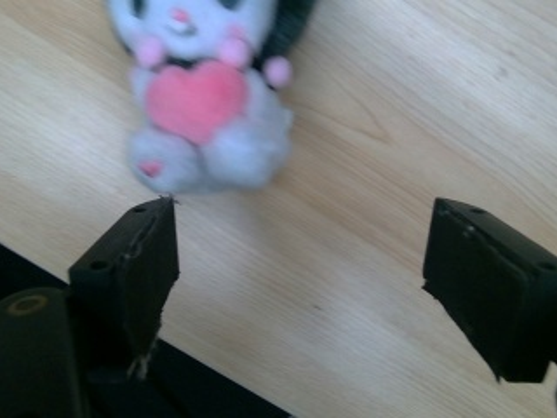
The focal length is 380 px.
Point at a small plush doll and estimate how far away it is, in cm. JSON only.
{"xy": [208, 47], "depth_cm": 11.5}
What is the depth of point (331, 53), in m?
0.157
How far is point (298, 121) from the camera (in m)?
0.162
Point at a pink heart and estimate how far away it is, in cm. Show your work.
Location: (195, 98)
Endpoints: (157, 78), (233, 116)
Size in the image = sqrt((233 - 157)^2 + (116 - 78)^2) = 85 px
Actual size ≈ 2.6 cm
Distance from the camera = focal length * actual size / size in the image = 380 * 2.6 / 85 = 11.6 cm
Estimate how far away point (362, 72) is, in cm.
15.8
